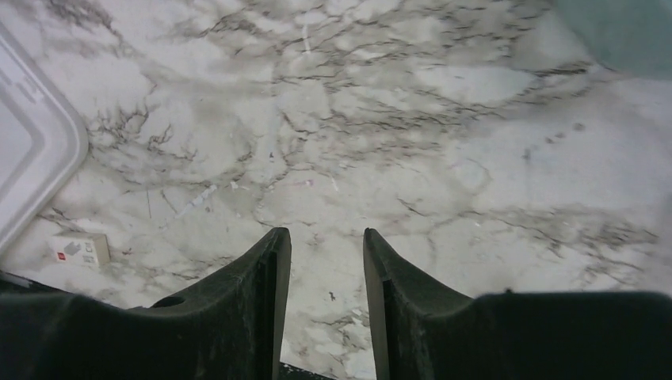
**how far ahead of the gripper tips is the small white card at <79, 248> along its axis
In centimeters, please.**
9.7 centimeters

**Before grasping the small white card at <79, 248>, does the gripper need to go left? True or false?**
true

